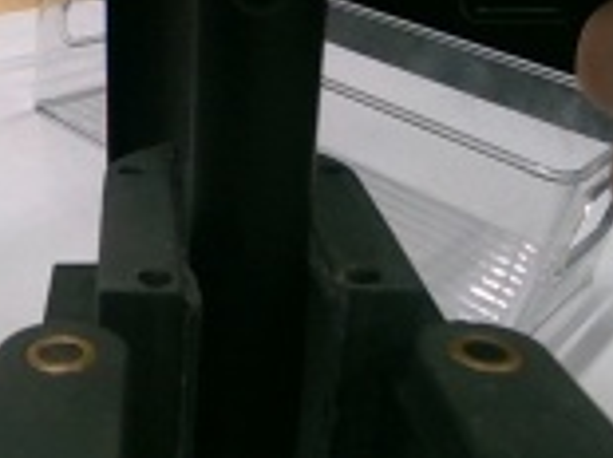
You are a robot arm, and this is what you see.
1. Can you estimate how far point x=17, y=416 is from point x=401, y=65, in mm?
350 mm.
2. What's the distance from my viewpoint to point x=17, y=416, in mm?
62 mm.
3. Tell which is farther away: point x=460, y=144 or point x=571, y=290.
Point x=571, y=290.
